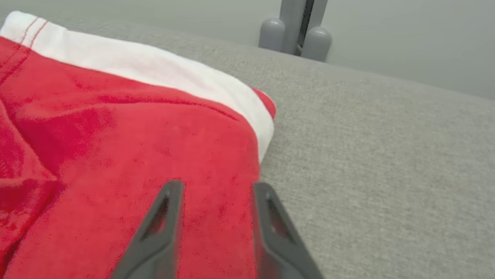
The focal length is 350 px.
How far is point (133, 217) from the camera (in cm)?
12.0
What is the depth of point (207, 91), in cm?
17.1
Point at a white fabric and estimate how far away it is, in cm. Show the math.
Pixel: (132, 60)
Endpoints: (24, 13), (273, 130)
Apparent size = √((273 - 24)² + (130 - 13)²) = 275 px
Physical size ≈ 15.2 cm
Depth = focal length · physical size / apparent size = 350 · 15.2 / 275 = 19.3 cm
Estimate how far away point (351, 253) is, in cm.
16.2
